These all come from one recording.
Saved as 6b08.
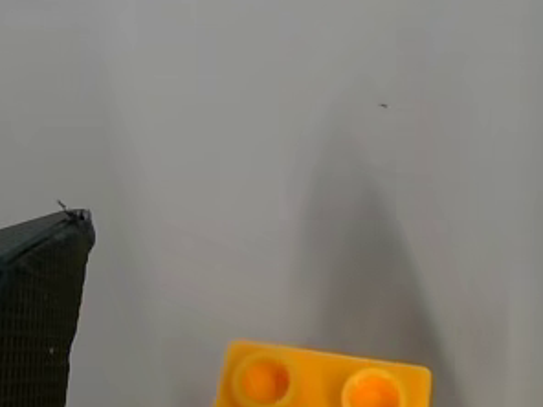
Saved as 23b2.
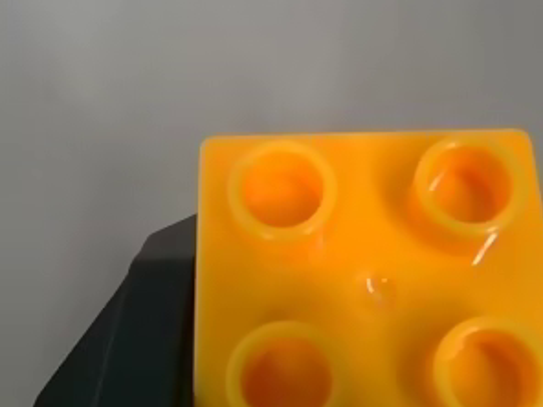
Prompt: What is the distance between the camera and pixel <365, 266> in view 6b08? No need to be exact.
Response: 0.16 m

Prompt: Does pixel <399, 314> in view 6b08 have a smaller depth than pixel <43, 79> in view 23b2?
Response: no

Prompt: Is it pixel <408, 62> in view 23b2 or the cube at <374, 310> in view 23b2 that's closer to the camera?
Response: the cube at <374, 310> in view 23b2

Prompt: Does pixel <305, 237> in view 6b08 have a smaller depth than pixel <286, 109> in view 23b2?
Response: no

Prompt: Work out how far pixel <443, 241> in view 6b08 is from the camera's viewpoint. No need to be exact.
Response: 0.17 m

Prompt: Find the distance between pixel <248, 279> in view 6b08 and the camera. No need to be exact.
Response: 0.17 m

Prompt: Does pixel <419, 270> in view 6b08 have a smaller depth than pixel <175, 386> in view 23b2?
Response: no

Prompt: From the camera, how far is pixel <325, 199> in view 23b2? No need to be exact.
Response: 0.07 m

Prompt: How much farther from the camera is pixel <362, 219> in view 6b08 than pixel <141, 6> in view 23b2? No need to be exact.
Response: 0.03 m

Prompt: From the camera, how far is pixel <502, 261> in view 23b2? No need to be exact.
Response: 0.07 m

